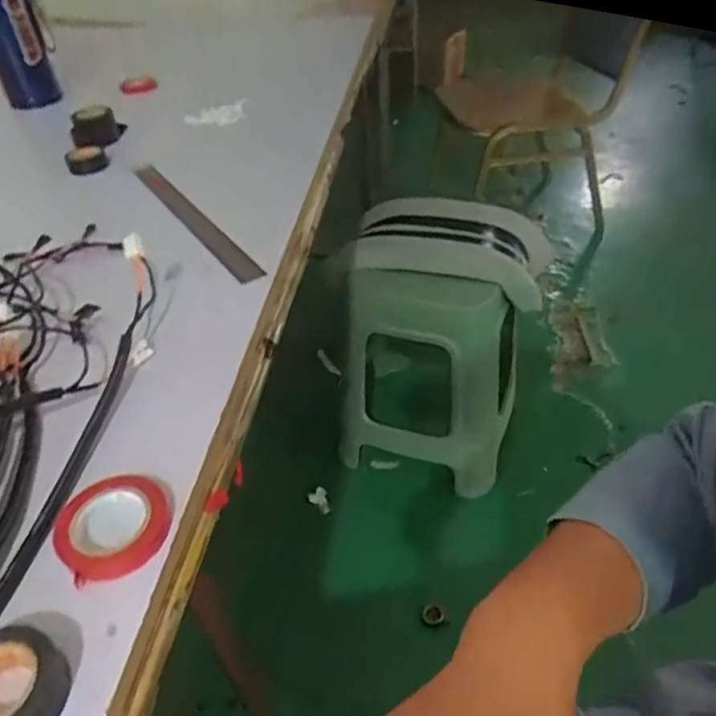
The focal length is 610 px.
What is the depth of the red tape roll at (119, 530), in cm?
33.8
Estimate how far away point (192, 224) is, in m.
0.628
